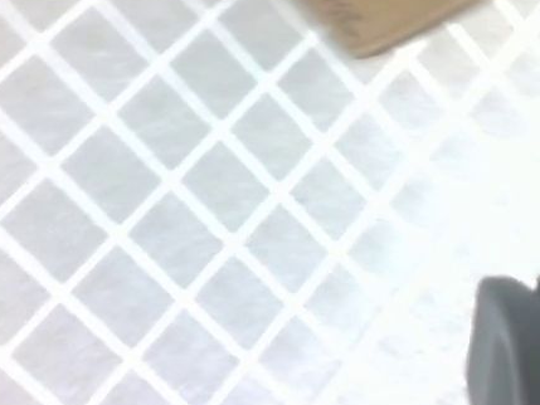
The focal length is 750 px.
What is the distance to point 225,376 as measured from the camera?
1.286ft

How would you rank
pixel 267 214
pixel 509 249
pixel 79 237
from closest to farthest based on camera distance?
pixel 79 237, pixel 267 214, pixel 509 249

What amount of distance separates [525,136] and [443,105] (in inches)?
2.43

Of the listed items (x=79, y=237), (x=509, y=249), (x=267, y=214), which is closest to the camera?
(x=79, y=237)

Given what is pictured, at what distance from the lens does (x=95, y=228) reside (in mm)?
374

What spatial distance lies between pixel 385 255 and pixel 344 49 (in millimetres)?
122

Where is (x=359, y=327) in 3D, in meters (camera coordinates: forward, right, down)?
(0.425, 0.050, 0.070)

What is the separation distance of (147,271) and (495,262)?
21.4 cm

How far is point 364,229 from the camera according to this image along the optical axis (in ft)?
1.42

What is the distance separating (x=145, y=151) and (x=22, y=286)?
9.1 cm

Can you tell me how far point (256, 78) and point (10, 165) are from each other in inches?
5.49

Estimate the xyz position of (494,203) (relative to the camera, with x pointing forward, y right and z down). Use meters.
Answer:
(0.469, 0.136, 0.000)

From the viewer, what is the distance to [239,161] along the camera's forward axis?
0.41 metres

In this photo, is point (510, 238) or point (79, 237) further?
point (510, 238)

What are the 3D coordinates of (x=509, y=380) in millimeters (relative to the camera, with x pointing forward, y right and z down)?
(85, 26, 20)

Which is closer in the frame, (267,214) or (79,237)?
(79,237)

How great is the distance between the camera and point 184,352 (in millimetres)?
385

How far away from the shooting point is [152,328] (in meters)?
0.38

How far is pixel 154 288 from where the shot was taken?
0.38 meters

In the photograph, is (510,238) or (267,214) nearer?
(267,214)

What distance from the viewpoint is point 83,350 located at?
365 mm

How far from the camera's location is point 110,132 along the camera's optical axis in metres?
0.38

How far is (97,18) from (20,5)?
0.124ft
